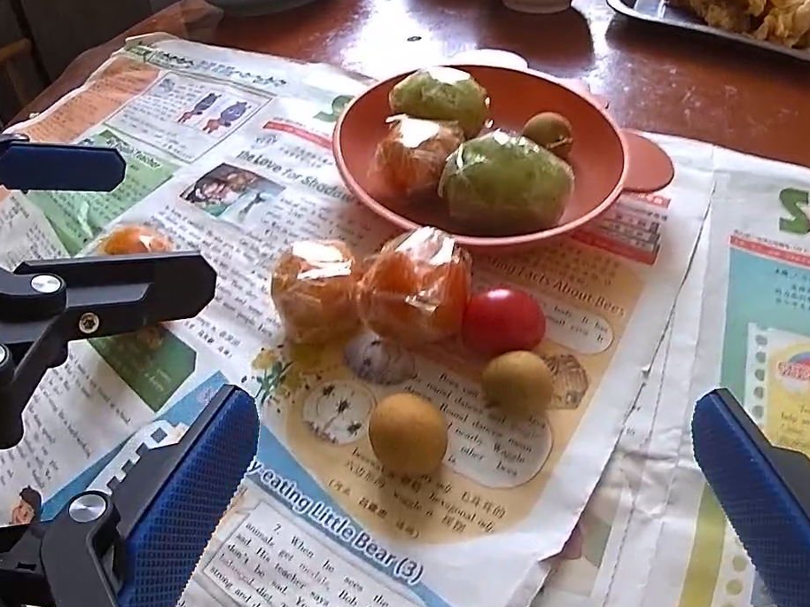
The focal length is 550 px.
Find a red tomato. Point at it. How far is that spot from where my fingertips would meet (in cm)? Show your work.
Where the fingertips would meet: pixel (478, 395), depth: about 12.9 cm
Red tomato: pixel (502, 322), depth: about 18.7 cm
Ahead = object depth - fingertip depth = 18.7 - 12.9 = 5.8 cm
Right of the fingertips: about 0.9 cm
Down from the fingertips: about -1.0 cm
Total distance = sqrt(ahead^2 + right^2 + down^2) = sqrt(5.8^2 + 0.9^2 + (-1.0)^2) = 6.0 cm
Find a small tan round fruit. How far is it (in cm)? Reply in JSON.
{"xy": [408, 437], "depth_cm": 16.0}
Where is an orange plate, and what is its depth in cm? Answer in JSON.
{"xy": [517, 93], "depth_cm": 30.7}
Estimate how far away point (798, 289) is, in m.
0.218
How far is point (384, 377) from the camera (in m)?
0.199
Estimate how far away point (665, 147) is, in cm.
29.0
